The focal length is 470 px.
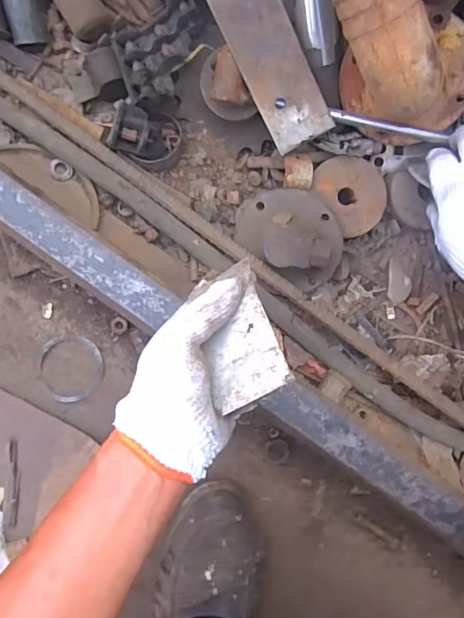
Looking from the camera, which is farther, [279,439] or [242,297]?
[279,439]

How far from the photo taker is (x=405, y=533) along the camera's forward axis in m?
0.52

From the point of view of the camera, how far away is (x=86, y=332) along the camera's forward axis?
514 mm

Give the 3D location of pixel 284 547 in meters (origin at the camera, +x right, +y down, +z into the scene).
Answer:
(0.060, 0.262, 0.537)

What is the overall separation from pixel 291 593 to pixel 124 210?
463 mm

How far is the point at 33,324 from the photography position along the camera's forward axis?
20.15 inches

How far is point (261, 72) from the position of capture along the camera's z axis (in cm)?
41.2

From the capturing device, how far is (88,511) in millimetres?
304

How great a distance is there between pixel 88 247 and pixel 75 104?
0.557 feet

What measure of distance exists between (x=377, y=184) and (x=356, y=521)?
1.197ft

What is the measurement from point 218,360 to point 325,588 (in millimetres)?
355

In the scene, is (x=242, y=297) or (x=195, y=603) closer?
(x=242, y=297)

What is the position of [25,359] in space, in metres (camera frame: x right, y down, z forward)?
(-0.218, 0.052, 0.516)

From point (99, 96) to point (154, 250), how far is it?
172 mm

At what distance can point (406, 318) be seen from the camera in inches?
19.90

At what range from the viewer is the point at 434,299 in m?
0.50

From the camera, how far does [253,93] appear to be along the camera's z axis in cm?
41.9

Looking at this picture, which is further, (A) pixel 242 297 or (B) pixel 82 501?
(A) pixel 242 297

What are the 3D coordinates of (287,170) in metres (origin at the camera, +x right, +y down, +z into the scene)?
(0.055, -0.137, 0.447)

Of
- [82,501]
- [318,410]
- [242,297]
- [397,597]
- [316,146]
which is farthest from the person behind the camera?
[397,597]

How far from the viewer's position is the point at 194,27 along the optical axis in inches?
17.22

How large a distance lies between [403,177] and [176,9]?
0.929ft

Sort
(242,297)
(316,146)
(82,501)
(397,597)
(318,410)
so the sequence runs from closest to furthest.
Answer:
1. (82,501)
2. (242,297)
3. (318,410)
4. (316,146)
5. (397,597)
